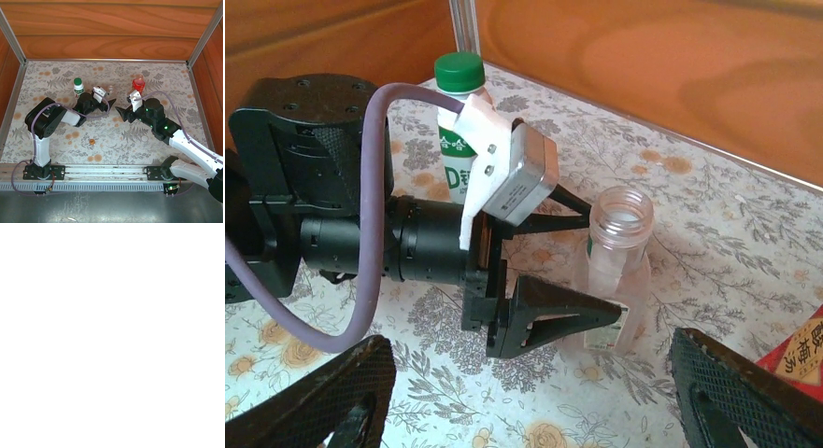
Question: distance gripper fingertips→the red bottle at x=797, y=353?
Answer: 0.227 meters.

